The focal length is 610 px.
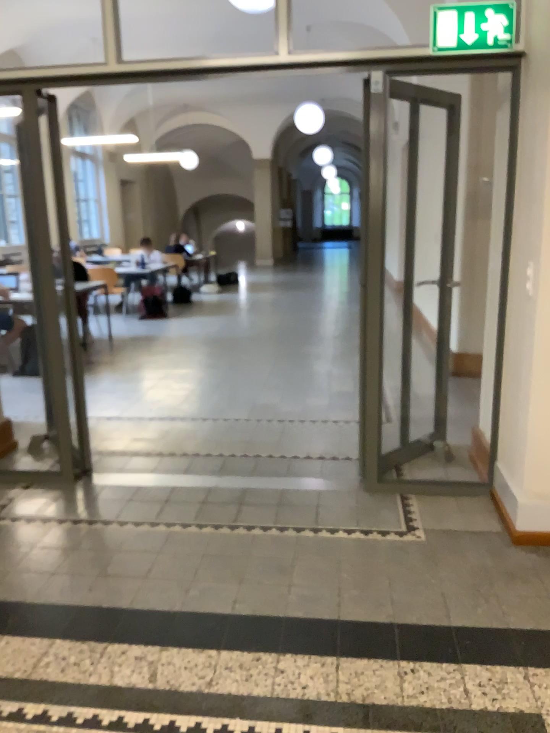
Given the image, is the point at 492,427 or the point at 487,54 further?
the point at 492,427

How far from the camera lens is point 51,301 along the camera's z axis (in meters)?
3.35

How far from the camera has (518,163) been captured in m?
2.87

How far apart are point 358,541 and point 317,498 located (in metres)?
0.48

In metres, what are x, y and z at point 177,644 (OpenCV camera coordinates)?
(-0.34, 1.00, 2.15)

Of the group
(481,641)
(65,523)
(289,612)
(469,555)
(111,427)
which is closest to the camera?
(481,641)

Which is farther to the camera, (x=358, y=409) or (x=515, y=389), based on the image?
(x=358, y=409)

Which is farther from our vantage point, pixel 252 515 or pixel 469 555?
pixel 252 515

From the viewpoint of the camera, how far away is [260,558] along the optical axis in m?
2.71

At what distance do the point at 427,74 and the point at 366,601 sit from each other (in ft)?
7.76

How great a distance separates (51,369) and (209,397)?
1700 millimetres

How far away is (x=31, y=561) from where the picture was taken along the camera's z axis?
8.87ft

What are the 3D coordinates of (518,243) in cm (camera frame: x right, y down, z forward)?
(114, -54, 286)

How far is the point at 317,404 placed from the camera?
4.81 meters

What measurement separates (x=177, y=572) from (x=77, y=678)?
2.14 feet

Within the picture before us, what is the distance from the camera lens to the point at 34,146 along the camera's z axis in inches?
125

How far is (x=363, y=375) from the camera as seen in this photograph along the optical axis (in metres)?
3.29

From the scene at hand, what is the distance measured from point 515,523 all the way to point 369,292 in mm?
1305

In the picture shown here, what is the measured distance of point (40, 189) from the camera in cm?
321

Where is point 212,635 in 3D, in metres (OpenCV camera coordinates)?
(-0.22, 0.99, 2.19)

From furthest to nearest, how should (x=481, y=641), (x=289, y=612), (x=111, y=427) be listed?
(x=111, y=427)
(x=289, y=612)
(x=481, y=641)

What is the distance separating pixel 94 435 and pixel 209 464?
0.96m

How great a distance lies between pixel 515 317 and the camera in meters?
2.86
